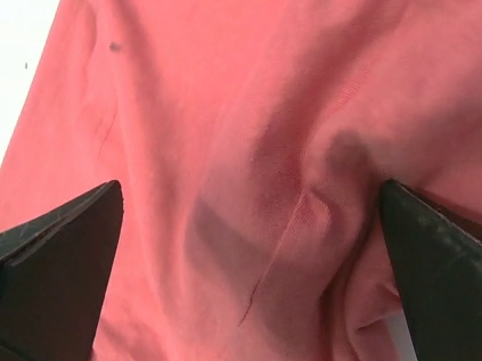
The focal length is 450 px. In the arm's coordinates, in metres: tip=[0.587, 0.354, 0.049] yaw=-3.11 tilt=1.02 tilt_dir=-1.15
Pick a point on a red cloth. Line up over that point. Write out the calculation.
Red cloth: pixel (285, 34)
Going straight down, the gripper lands at: (257, 192)
Offset right in the image ≈ 0.011 m
Offset up in the image ≈ 0.053 m
Image right, in the arm's axes = (cos(yaw), sin(yaw)) = (cos(-3.11), sin(-3.11)) = (-1.000, -0.032)
Image up, in the arm's axes = (-sin(yaw), cos(yaw)) = (0.032, -1.000)
Move = offset right × image right + offset up × image up = 0.011 × (-1.000, -0.032) + 0.053 × (0.032, -1.000) = (-0.009, -0.053) m
Target = tip + move = (0.587, 0.354) + (-0.009, -0.053) = (0.578, 0.301) m
Length of the move = √((-0.009)² + (-0.053)²) = 0.054 m
Lined up before moving (within 0.02 m)? 0.054 ≥ 0.02, so no
